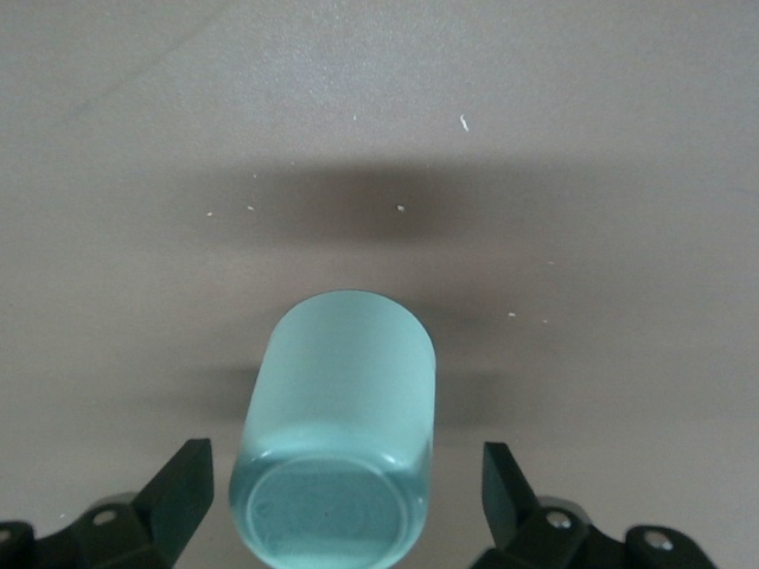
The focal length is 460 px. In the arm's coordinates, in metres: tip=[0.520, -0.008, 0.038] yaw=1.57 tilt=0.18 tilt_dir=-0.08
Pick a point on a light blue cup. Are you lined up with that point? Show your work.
Light blue cup: pixel (330, 483)
Where the gripper would land: (352, 453)
Error right in the picture ≈ -0.003 m
Error up in the picture ≈ 0.020 m (measured parallel to the ground, though from here the point appears below the landing spot)
Picture right, in the arm's axes = (cos(yaw), sin(yaw)) = (cos(1.57), sin(1.57)) = (0.001, 1.000)
Picture up, in the arm's axes = (-sin(yaw), cos(yaw)) = (-1.000, 0.001)
Move = error right × picture right + error up × picture up = -0.003 × (0.001, 1.000) + 0.020 × (-1.000, 0.001) = (-0.020, -0.003) m
New position = tip + move = (0.520, -0.008) + (-0.020, -0.003) = (0.500, -0.011) m
Distance to move = √((-0.020)² + (-0.003)²) = 0.02022 m
Lined up (within 0.02 m)? 0.02022 ≥ 0.02, so no
